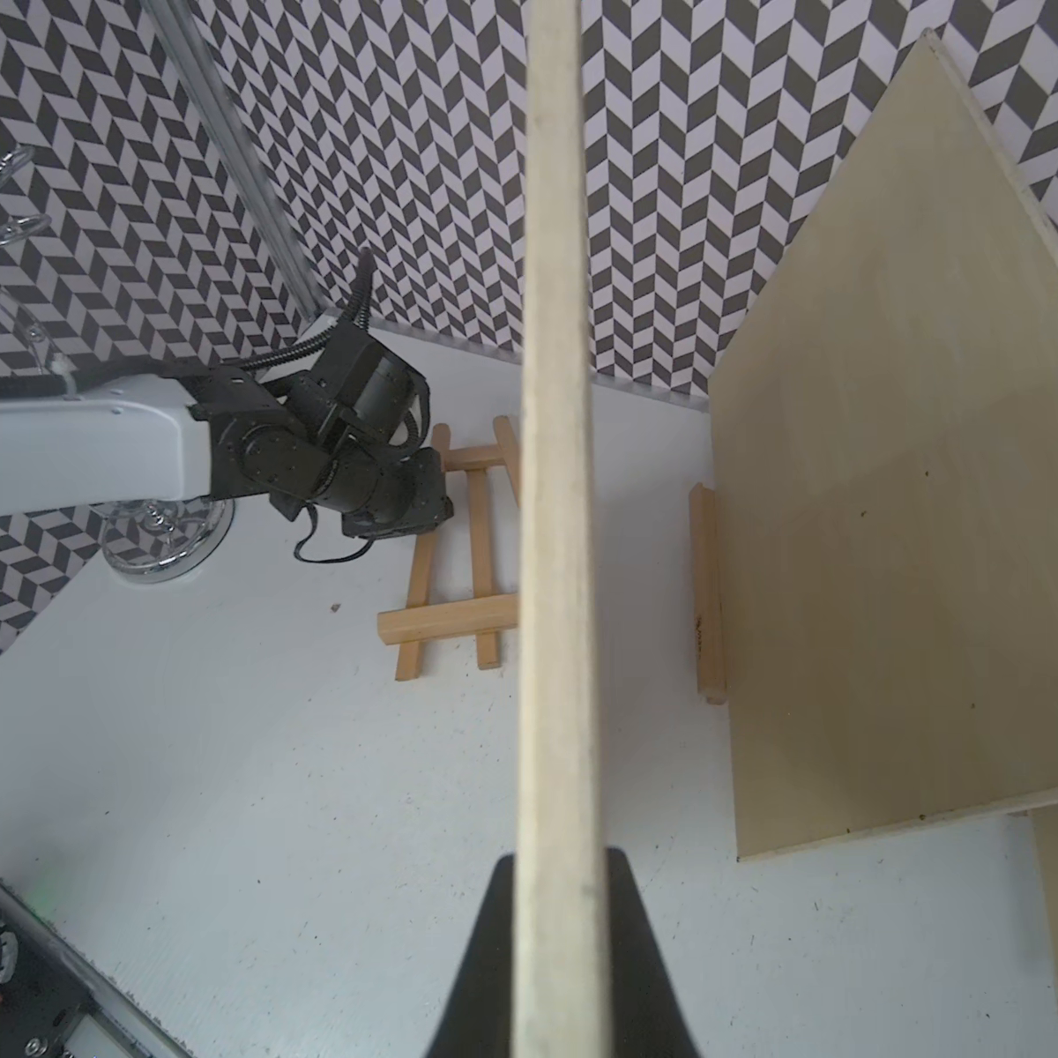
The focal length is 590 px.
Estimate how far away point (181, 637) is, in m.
0.61
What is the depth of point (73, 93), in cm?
61.9
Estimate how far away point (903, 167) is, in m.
0.36
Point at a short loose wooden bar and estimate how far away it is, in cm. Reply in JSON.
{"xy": [706, 595], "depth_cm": 53.7}
